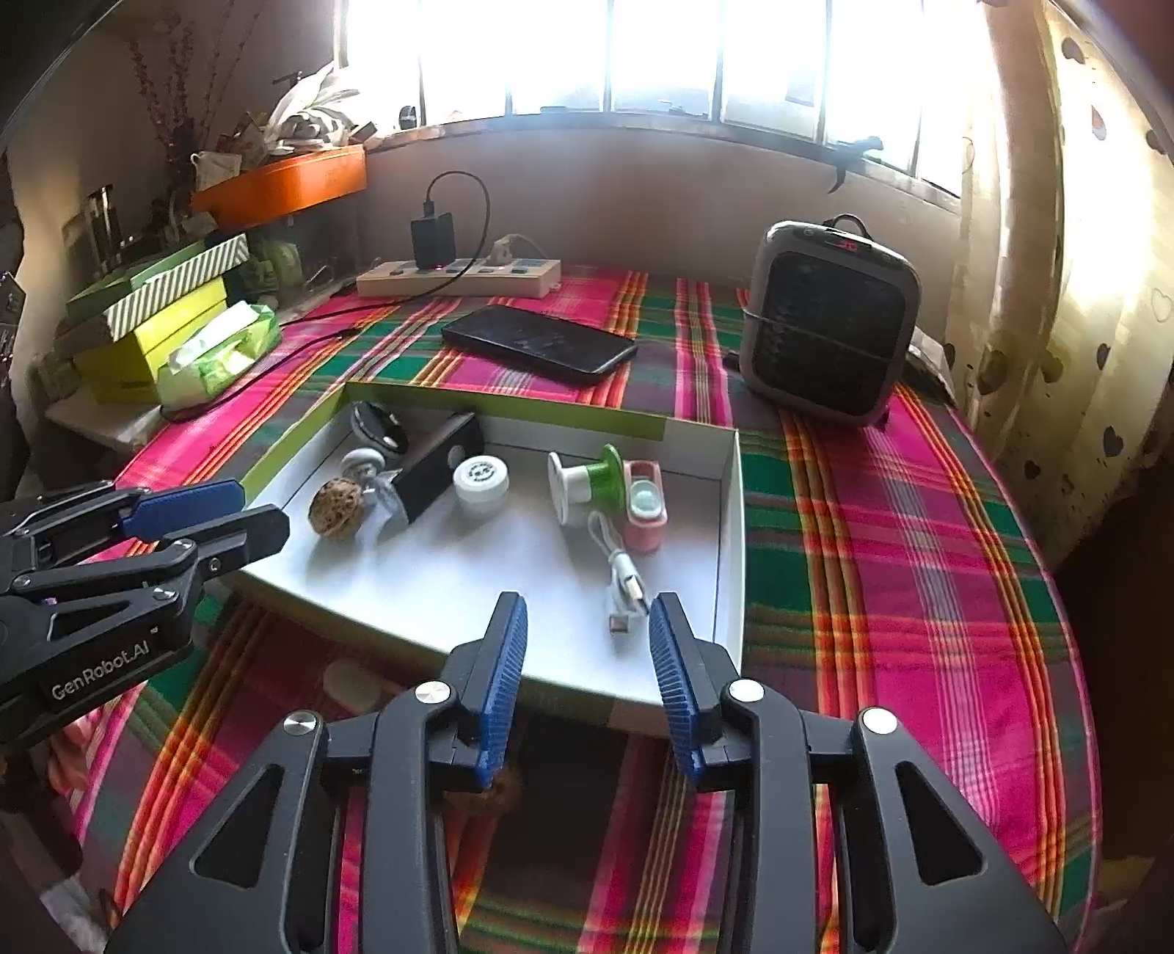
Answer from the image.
**Question:** Which direction, left or right in the image, do you nudge the grey heater to move it farther from the brown pitted ball?
**Answer:** right

**Question:** Which of the two gets the larger horizontal pixel coordinate, the grey heater or the white round cap located at (x=481, y=485)?
**Answer:** the grey heater

**Question:** If the camera pans steadily, which direction, left or right, makes the brown pitted ball drop out of view soonest?
**Answer:** right

**Question:** Does the white round cap located at (x=481, y=485) fail to be nearer the camera than the black phone?
**Answer:** no

